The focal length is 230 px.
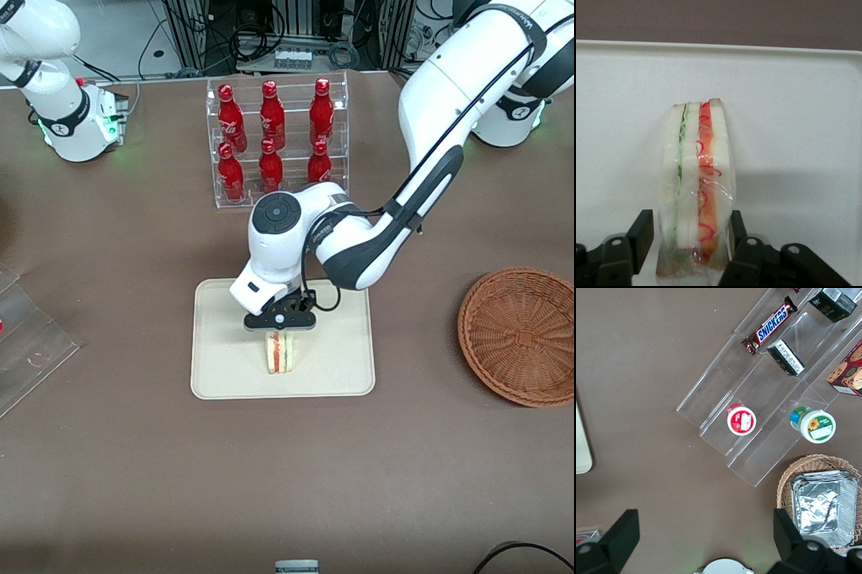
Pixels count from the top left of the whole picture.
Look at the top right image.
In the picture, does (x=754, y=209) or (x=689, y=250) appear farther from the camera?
(x=754, y=209)

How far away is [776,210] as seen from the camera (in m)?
0.237

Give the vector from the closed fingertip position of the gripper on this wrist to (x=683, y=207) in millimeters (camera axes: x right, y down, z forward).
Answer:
(-2, -16, -24)

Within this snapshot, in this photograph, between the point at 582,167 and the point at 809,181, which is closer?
the point at 582,167

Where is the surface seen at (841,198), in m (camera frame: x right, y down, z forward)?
(0.127, 0.058, 0.243)

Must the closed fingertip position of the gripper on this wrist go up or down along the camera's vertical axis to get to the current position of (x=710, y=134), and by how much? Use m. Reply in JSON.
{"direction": "up", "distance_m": 0.061}

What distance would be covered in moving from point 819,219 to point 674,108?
0.608 feet

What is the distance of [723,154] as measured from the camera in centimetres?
16.0

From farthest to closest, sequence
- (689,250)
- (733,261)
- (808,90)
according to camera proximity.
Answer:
(808,90), (689,250), (733,261)

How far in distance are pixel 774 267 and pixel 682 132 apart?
11.1 centimetres

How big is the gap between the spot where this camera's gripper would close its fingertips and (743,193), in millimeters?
83

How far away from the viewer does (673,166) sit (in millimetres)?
152

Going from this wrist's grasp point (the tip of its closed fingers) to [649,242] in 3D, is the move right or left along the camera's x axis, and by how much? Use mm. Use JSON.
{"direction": "left", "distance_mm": 28}

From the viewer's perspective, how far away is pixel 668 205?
140mm

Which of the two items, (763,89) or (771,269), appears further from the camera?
(763,89)

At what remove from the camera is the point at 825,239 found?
9.56 inches

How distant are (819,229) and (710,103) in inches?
6.75

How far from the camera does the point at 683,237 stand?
0.427 feet

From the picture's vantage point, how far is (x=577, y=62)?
0.703 feet

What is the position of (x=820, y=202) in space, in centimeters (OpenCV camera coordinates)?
(10.5, 6.1, 24.1)

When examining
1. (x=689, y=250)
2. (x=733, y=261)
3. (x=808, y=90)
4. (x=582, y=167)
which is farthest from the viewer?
(x=808, y=90)

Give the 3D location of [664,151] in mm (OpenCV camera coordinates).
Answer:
(-40, 6, 166)

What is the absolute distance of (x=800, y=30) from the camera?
235 mm

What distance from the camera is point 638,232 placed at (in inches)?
5.03

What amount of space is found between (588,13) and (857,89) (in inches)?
10.84

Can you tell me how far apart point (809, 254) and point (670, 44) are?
0.205m

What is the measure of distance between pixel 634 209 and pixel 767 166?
13.9 cm
